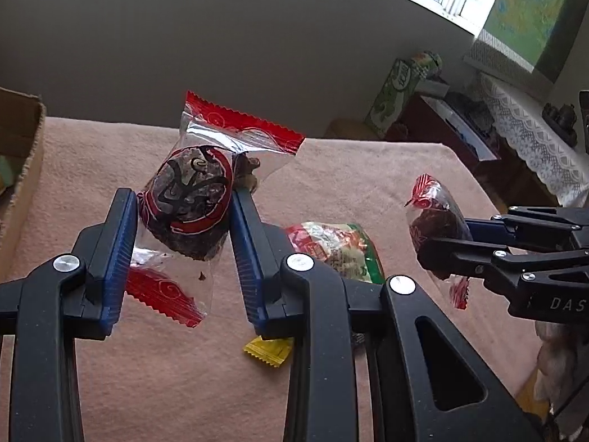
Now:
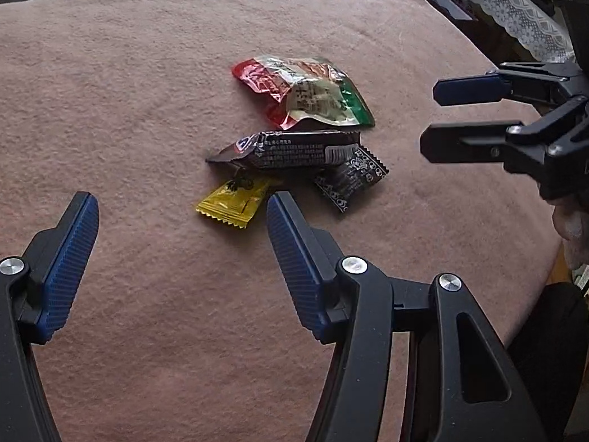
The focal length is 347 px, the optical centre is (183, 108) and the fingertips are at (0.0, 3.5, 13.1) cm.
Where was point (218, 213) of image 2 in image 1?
[260, 354]
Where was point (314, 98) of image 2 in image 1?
[343, 266]
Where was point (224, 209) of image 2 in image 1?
[264, 351]
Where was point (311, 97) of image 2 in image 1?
[341, 265]
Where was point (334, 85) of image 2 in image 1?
[360, 253]
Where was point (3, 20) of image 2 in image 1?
[90, 142]
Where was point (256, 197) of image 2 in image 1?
[288, 346]
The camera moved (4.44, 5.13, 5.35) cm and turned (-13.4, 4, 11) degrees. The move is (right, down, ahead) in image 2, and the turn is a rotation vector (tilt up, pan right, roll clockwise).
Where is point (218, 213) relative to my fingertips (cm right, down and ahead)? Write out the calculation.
In image 1: (260, 354)
Lens distortion: too large to triangulate
Depth ≈ 16.0 cm
Right of the camera ≈ 1.7 cm
Down from the camera ≈ 5.0 cm
Offset = (right, down, depth) − fingertips = (1.7, 5.0, 16.0) − (0.0, 3.5, 13.1) = (1.7, 1.5, 2.9) cm
Is that point where the fingertips would close? no
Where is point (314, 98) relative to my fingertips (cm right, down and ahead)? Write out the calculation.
In image 1: (343, 266)
Lens distortion: too large to triangulate
Depth ≈ 22.4 cm
Right of the camera ≈ 8.9 cm
Down from the camera ≈ -0.7 cm
Offset = (right, down, depth) − fingertips = (8.9, -0.7, 22.4) − (0.0, 3.5, 13.1) = (8.9, -4.2, 9.3) cm
Is that point where the fingertips would close? no
